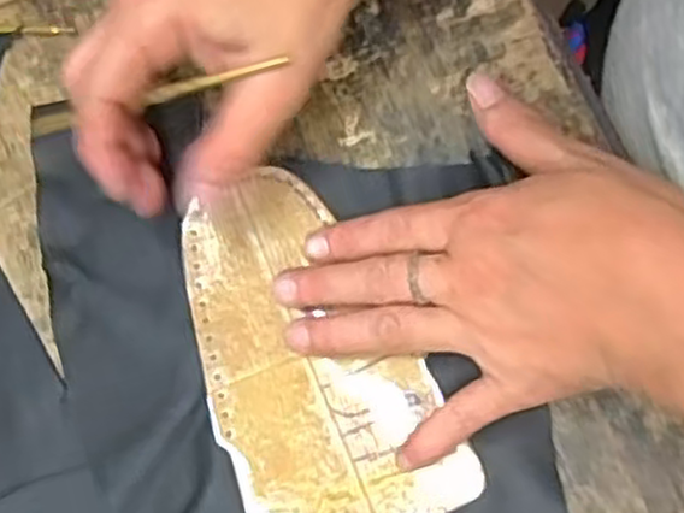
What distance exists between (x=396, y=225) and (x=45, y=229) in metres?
0.145

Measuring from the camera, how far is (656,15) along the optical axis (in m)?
0.336

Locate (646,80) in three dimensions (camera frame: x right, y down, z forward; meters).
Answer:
(0.115, -0.067, 0.336)

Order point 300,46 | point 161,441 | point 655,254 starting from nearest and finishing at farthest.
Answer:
point 655,254, point 300,46, point 161,441

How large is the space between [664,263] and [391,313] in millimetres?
96

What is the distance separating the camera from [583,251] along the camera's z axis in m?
0.284

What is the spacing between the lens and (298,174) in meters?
0.357

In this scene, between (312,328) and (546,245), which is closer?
(546,245)

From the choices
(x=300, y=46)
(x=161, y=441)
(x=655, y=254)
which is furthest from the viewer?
(x=161, y=441)

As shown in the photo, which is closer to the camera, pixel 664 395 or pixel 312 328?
pixel 664 395

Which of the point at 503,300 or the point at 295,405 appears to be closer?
the point at 503,300

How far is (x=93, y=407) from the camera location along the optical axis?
0.345m

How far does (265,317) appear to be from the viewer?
346 mm

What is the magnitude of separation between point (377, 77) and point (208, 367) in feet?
0.445

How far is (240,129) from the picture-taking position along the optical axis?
30.7cm

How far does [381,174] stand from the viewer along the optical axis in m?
0.353

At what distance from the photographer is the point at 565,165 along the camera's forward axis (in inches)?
11.99

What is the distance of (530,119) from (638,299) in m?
0.081

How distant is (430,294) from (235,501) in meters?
0.104

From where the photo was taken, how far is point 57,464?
0.342 m

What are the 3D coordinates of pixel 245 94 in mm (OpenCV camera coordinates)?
(-33, -55, 304)

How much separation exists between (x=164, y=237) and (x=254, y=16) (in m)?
0.107

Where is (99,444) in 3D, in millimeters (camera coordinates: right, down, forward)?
(-91, 71, 340)
